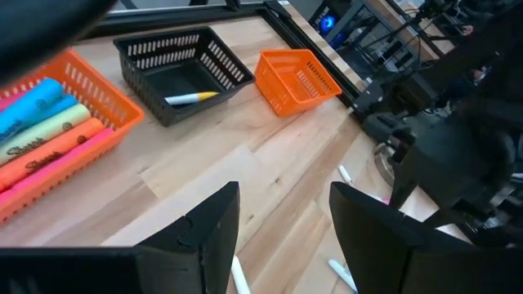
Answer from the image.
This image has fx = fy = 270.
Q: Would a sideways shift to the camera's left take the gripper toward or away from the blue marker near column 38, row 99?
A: Toward
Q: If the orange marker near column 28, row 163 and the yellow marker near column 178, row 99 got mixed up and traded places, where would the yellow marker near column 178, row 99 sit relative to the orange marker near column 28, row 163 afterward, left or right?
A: Left
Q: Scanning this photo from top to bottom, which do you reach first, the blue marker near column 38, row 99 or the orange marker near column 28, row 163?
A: The blue marker
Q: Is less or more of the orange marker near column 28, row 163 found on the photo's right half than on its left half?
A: Less
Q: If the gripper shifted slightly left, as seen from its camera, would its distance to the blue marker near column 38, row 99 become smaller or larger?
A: Smaller
